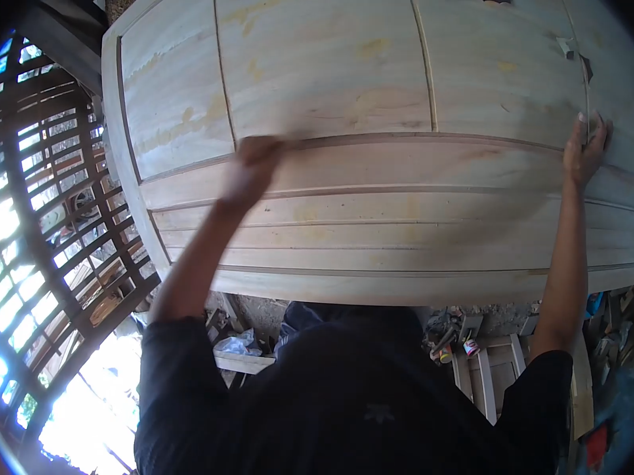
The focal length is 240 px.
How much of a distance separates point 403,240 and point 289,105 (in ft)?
0.981

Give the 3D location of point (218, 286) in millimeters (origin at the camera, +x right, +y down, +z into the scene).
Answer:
(-257, 127, 592)

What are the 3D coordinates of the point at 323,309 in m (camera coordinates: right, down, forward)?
(0.014, 0.160, 0.525)

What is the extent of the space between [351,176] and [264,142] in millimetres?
146

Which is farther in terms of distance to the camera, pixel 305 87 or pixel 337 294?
pixel 337 294

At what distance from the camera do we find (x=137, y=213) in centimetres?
57.9

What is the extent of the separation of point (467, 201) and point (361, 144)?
7.75 inches

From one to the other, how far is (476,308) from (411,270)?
137.5 centimetres

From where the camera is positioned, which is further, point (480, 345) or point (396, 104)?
point (480, 345)

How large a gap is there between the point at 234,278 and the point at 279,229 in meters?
0.195

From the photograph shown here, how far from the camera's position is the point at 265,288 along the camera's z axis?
0.550 meters

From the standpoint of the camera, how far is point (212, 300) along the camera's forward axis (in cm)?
204.0

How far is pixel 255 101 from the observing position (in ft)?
1.160

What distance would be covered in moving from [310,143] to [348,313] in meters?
0.344

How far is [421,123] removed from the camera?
1.014 ft

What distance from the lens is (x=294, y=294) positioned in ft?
1.753

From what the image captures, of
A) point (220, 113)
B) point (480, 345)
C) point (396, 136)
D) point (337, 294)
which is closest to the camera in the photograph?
point (396, 136)

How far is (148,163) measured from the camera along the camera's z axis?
1.540 feet

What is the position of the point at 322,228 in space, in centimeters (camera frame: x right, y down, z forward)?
(0.9, -1.7, 44.5)

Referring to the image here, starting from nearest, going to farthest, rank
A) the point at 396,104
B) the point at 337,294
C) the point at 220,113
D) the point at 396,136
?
the point at 396,104 → the point at 396,136 → the point at 220,113 → the point at 337,294

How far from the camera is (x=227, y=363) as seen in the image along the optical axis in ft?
4.976

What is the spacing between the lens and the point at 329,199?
410 mm
